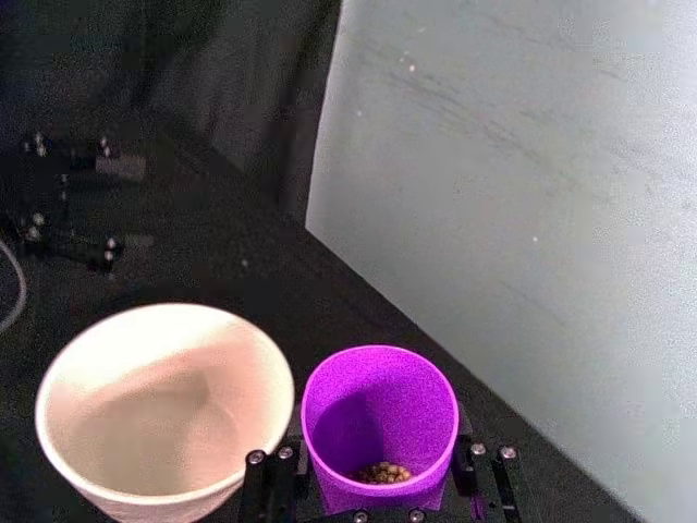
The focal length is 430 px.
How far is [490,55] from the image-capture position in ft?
2.106

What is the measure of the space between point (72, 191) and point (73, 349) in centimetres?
34.8

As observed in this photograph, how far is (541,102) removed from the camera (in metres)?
0.608

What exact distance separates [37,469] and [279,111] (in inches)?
27.75

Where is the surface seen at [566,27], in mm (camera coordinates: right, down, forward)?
(292, -312, 566)

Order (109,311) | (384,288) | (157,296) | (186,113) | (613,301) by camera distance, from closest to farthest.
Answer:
(109,311) < (157,296) < (613,301) < (186,113) < (384,288)

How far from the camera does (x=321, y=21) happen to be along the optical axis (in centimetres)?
73.0

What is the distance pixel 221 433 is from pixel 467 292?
22.06 inches

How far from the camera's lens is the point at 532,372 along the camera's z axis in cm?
71.7

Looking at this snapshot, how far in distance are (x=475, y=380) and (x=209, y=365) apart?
257 mm

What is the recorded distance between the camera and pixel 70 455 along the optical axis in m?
0.217

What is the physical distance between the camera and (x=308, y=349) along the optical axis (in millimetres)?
406

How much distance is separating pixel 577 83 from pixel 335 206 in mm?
517

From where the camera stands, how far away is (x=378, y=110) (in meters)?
0.806

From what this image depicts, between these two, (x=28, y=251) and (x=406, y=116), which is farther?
(x=406, y=116)

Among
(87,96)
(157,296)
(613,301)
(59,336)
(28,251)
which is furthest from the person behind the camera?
(87,96)

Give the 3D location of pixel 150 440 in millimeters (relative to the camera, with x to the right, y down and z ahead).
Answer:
(-129, 117, 279)

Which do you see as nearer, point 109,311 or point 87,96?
point 109,311

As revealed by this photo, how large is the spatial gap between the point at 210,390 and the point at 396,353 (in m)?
0.207

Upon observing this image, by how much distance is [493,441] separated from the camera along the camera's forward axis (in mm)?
375

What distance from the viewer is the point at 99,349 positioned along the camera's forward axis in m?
0.262

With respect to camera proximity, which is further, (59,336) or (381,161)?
(381,161)

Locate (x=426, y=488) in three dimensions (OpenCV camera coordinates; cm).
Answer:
(2.3, 6.7, 12.6)
